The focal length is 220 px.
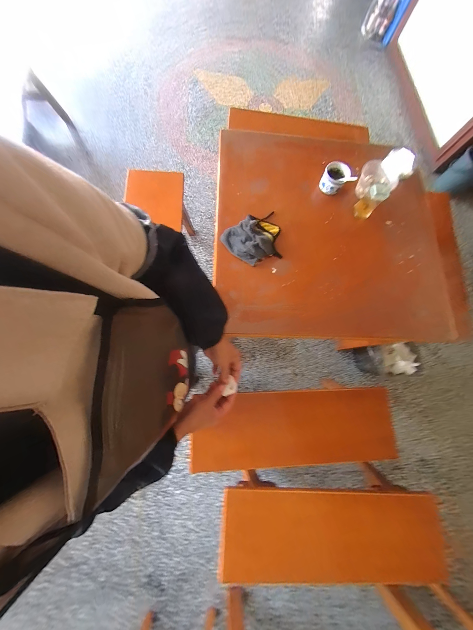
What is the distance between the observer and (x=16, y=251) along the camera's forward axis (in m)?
0.12

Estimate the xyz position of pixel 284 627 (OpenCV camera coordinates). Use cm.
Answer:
(23.0, 148.4, 102.2)

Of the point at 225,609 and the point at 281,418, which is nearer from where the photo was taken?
the point at 281,418

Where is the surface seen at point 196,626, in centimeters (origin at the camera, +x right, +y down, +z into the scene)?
(-18.5, 143.4, 98.9)

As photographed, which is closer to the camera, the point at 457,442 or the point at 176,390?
the point at 176,390

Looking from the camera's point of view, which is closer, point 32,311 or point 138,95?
point 32,311

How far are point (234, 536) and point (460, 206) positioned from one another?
2837 mm

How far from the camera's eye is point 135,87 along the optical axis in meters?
1.82

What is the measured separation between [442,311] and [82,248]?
1.02 meters

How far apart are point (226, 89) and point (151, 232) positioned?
2657 millimetres

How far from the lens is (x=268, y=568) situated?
2.619ft

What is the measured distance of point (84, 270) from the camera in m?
0.15

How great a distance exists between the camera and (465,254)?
168.4 centimetres

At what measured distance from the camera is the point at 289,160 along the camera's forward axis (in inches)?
37.34

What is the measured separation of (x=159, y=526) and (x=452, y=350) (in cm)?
209.5

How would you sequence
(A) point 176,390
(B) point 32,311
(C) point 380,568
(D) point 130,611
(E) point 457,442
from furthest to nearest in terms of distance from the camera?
(E) point 457,442
(D) point 130,611
(C) point 380,568
(A) point 176,390
(B) point 32,311

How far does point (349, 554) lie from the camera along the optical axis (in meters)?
0.77

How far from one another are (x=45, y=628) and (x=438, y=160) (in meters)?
3.77

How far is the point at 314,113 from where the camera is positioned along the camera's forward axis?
2001 mm

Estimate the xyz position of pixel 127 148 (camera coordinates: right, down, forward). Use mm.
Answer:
(-867, -1321, 1710)

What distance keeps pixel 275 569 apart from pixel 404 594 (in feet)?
2.69

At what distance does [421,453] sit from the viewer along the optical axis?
1304mm

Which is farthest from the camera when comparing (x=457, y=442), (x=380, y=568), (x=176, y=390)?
(x=457, y=442)
